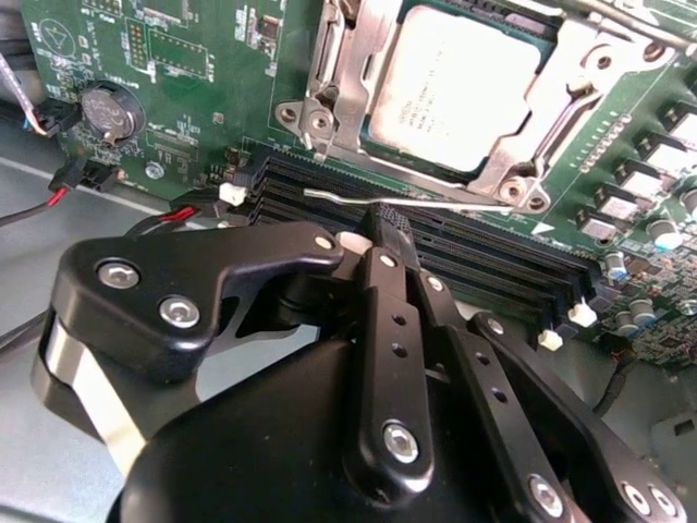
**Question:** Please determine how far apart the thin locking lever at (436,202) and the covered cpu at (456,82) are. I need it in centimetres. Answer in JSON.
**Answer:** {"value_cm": 4.8}

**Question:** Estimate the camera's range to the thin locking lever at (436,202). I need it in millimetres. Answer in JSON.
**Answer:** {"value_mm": 162}

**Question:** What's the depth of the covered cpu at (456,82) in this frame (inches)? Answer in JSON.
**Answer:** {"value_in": 4.9}

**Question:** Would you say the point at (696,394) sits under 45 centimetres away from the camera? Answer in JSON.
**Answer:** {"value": true}

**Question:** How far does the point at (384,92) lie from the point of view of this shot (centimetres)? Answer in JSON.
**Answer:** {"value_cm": 13.0}

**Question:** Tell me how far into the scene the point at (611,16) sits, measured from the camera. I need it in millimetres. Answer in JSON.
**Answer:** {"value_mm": 109}

